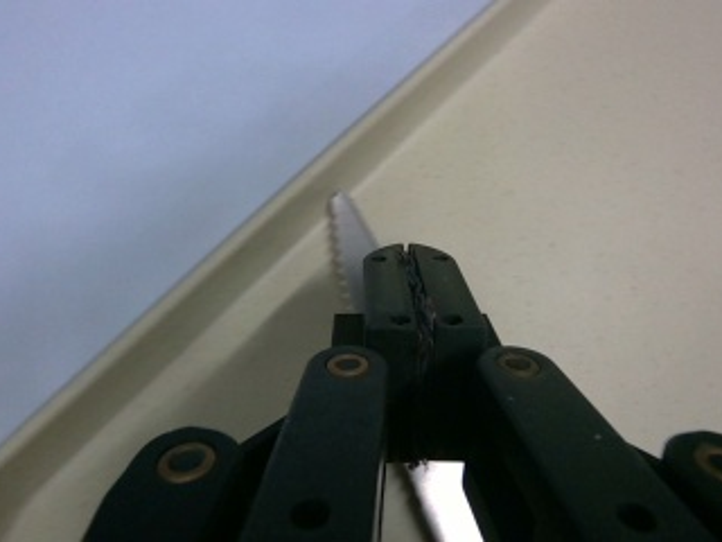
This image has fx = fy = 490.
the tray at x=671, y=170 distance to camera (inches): 5.7
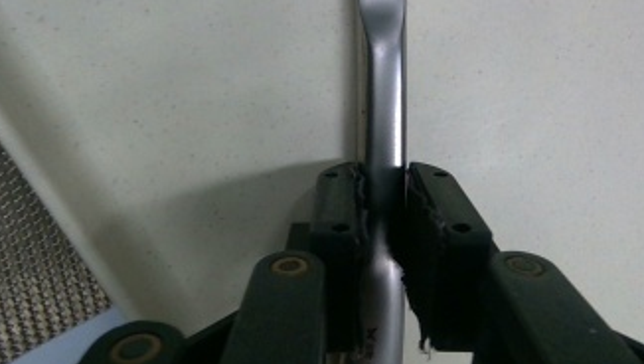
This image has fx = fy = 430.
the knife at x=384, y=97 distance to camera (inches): 3.5
